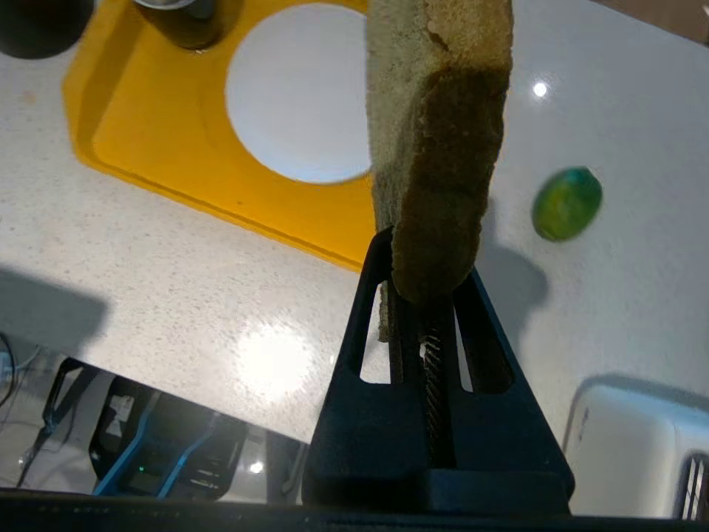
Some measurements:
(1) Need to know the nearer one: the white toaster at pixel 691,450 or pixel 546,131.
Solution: The white toaster at pixel 691,450 is closer to the camera.
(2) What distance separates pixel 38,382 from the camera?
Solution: About 139.2 centimeters from the camera.
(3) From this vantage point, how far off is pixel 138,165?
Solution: That's 53.1 centimeters.
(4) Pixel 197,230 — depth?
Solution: Roughly 52.9 centimeters from the viewpoint.
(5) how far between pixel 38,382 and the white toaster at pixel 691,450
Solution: roughly 157.9 centimeters
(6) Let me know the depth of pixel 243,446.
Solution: Approximately 119.6 centimeters.
